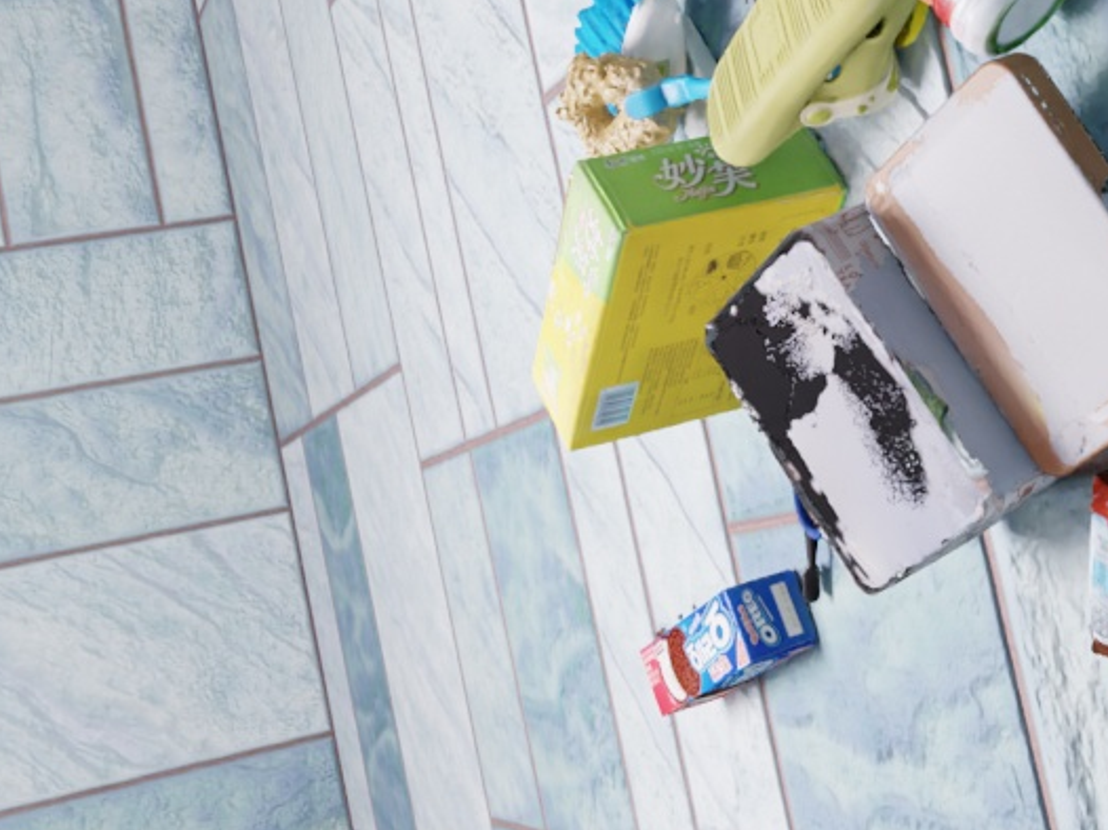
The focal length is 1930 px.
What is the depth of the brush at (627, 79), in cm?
120.9
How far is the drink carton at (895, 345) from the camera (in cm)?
108.7
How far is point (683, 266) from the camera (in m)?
1.186
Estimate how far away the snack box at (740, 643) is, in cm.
138.8
